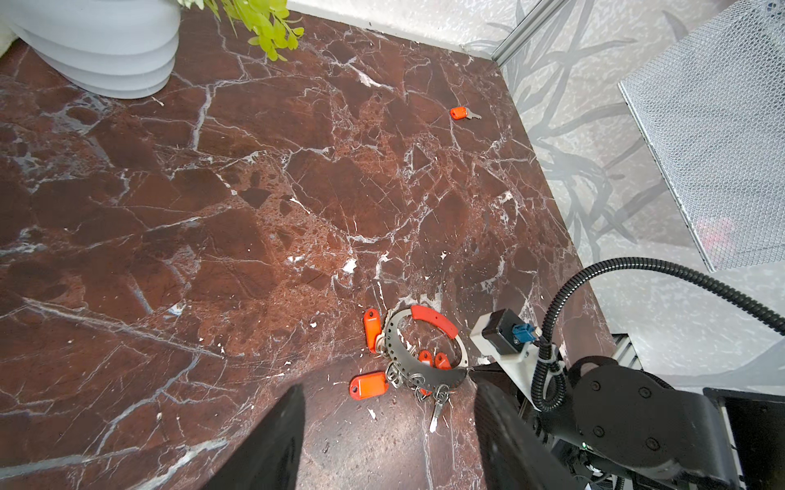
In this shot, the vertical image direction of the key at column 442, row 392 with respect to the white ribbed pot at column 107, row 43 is down.
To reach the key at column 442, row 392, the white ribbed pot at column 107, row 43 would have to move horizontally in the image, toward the right.
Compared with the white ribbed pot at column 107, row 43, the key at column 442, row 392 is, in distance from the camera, farther.
